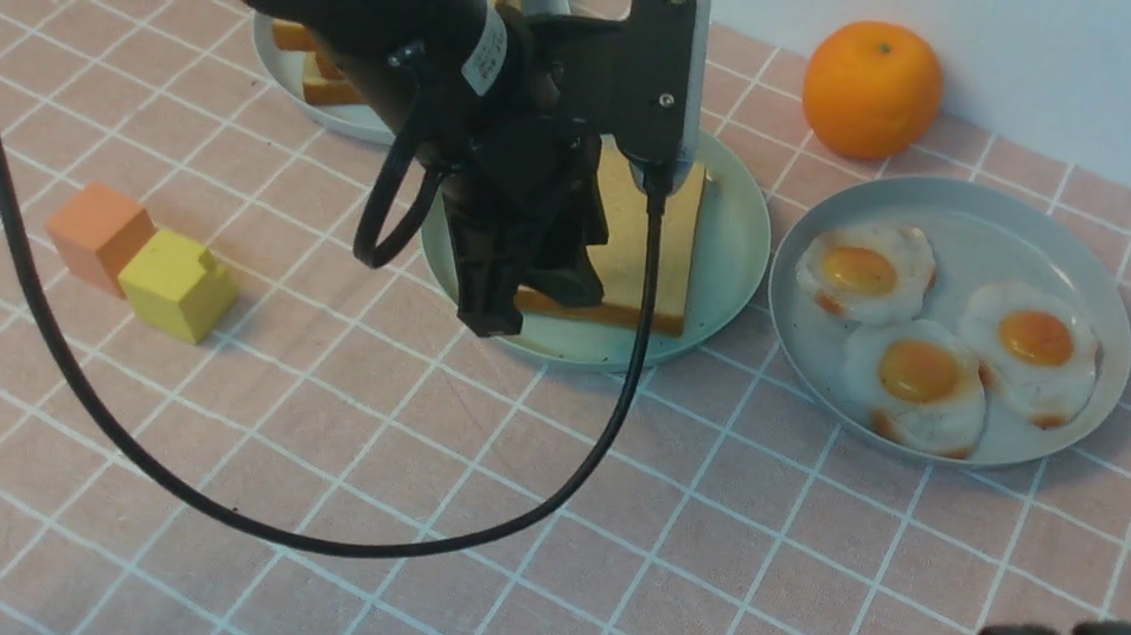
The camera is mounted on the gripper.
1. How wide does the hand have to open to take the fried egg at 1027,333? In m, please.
0.08 metres
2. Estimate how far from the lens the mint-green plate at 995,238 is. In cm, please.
61 centimetres
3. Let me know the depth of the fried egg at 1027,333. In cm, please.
57 centimetres
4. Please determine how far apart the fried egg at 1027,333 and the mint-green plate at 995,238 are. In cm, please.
7 centimetres
